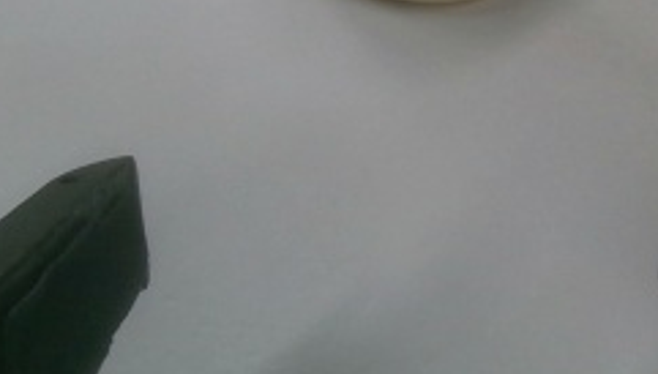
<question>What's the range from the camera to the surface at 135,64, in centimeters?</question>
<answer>Depth: 20.9 centimeters.</answer>
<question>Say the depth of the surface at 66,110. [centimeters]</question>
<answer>It's about 19.4 centimeters away.</answer>
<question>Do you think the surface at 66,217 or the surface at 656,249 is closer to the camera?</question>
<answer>The surface at 66,217 is closer to the camera.</answer>
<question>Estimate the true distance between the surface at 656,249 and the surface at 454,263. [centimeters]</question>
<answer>Around 6.0 centimeters, point to point.</answer>
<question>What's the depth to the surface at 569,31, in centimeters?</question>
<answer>I'd estimate 23.0 centimeters.</answer>
